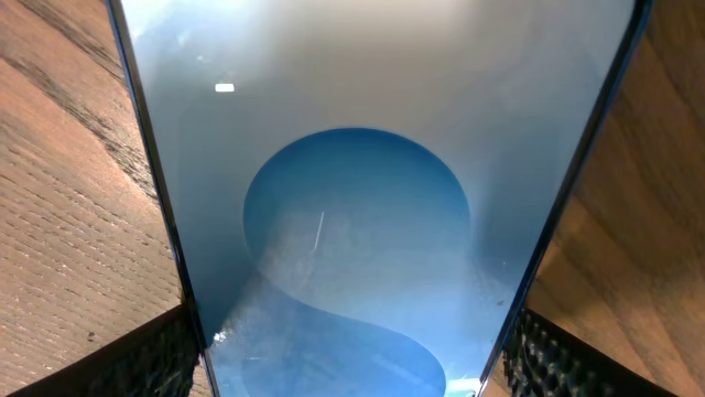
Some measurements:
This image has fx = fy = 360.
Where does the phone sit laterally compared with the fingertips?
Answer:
About 0.003 m right.
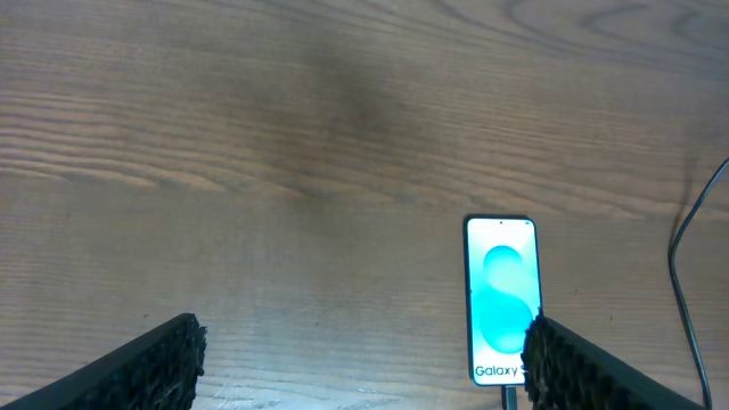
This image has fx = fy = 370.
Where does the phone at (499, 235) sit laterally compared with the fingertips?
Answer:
About 0.131 m right.
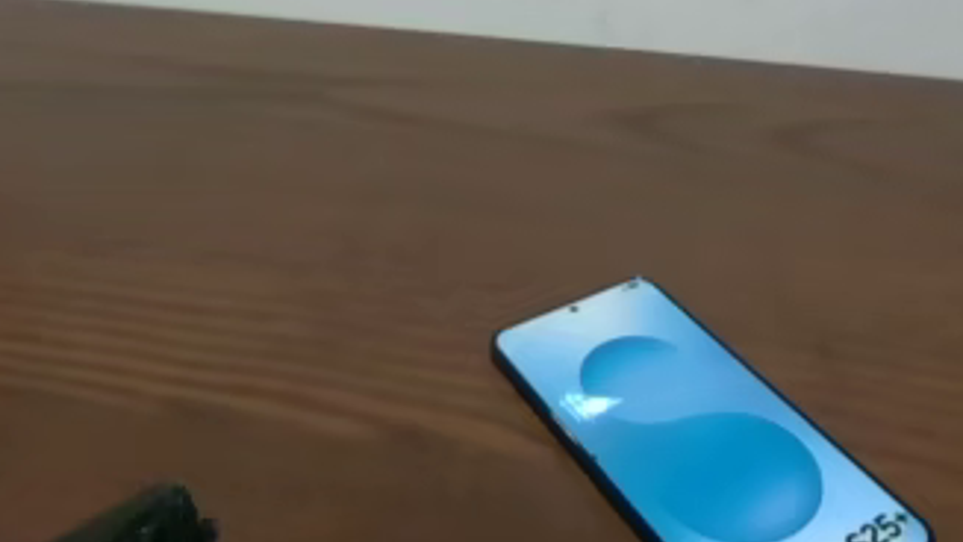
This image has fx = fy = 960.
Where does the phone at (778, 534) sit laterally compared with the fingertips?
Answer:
About 0.050 m right.
